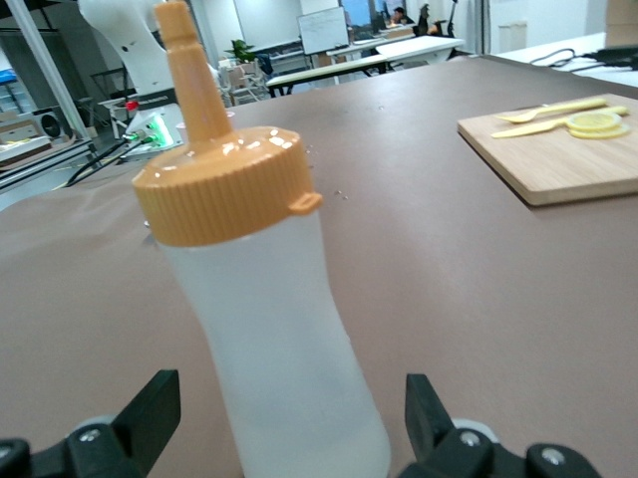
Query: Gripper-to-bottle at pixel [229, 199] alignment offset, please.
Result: 12 mm left, then 77 mm up
